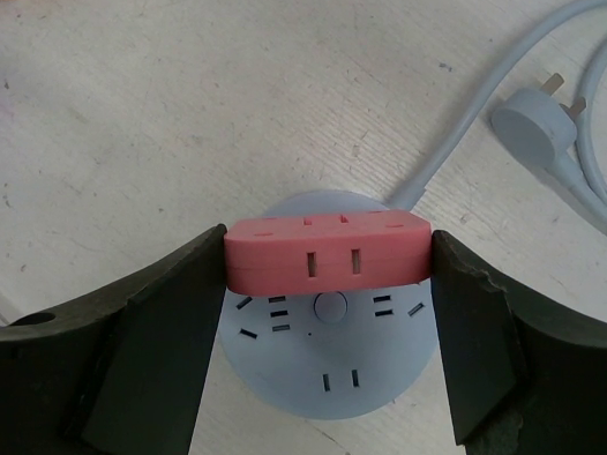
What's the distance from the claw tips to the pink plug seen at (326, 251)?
around 2.1 cm
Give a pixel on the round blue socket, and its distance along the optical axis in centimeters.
(326, 374), 19.8 cm
